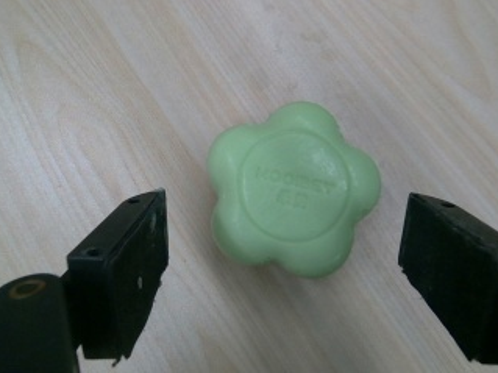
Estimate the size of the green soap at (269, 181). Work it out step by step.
True size: about 6.2 cm
Edges: (207, 168), (375, 204)
Size in pixels = sqrt((375 - 207)^2 + (204 - 168)^2) = 172 px
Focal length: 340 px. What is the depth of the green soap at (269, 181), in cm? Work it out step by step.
Depth = focal length * true size / size in pixels = 340 * 6.2 / 172 = 12.3 cm
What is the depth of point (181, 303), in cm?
14.7
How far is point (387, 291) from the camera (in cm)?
15.0
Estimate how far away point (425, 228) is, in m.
0.086
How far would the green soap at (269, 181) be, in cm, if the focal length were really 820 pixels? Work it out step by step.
Depth = focal length * true size / size in pixels = 820 * 6.2 / 172 = 29.6 cm
